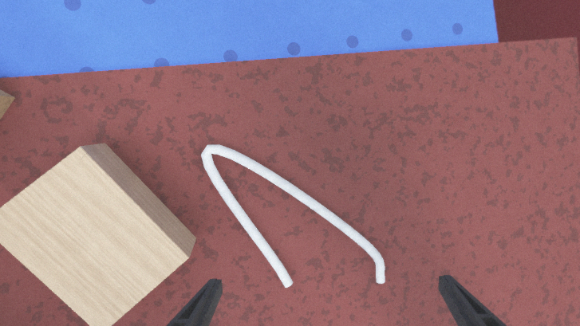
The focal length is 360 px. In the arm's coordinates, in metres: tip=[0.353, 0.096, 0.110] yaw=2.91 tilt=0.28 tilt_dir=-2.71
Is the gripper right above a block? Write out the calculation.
Block: at (92, 234)
Spot straight below the gripper: (297, 228)
Gap right in the picture ≈ -0.099 m
Gap up in the picture ≈ 0.014 m
Picture right, in the arm's axes = (cos(yaw), sin(yaw)) = (cos(2.91), sin(2.91)) = (-0.973, 0.230)
Picture up, in the arm's axes = (-sin(yaw), cos(yaw)) = (-0.230, -0.973)
Move = gap right × picture right + gap up × picture up = -0.099 × (-0.973, 0.230) + 0.014 × (-0.230, -0.973) = (0.093, -0.036) m
Target = tip + move = (0.353, 0.096) + (0.093, -0.036) = (0.446, 0.060) m
Distance to move = √(0.093² + (-0.036)²) = 0.100 m
Lined up (within 0.02 m)? 0.100 ≥ 0.02, so no
